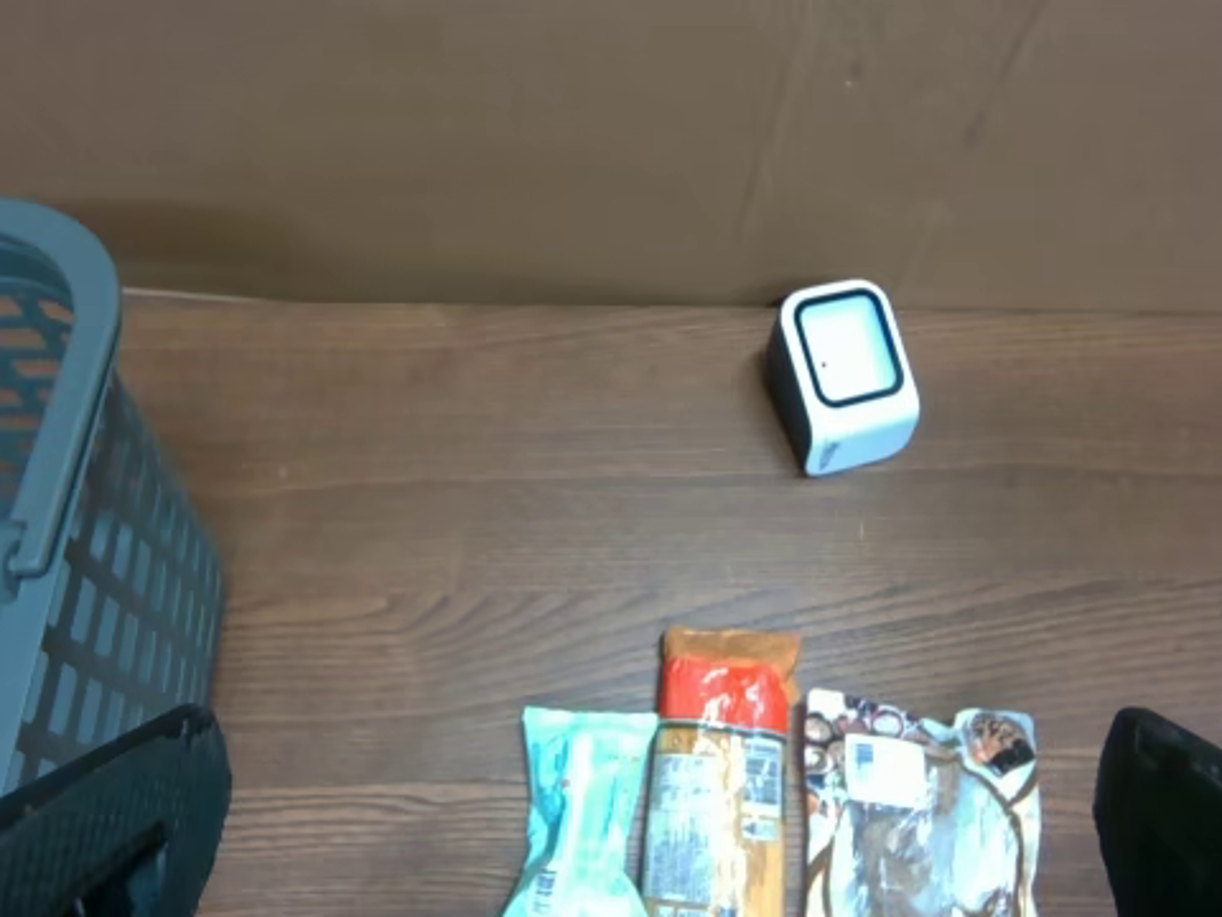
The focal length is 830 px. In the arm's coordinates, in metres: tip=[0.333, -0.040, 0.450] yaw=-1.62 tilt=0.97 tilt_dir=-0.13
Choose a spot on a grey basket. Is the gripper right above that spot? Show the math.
Grey basket: at (29, 594)
Spot straight below the gripper: (560, 890)
Error right in the image ≈ -0.203 m
Error up in the image ≈ 0.085 m
Image right, in the arm's axes = (cos(yaw), sin(yaw)) = (cos(-1.62), sin(-1.62)) = (-0.049, -0.999)
Image up, in the arm's axes = (-sin(yaw), cos(yaw)) = (0.999, -0.049)
Move = error right × image right + error up × image up = -0.203 × (-0.049, -0.999) + 0.085 × (0.999, -0.049) = (0.095, 0.199) m
Goal = tip + move = (0.333, -0.040) + (0.095, 0.199) = (0.428, 0.159) m
Length of the move = √(0.095² + 0.199²) = 0.221 m
Lined up (within 0.02 m)? 0.221 ≥ 0.02, so no
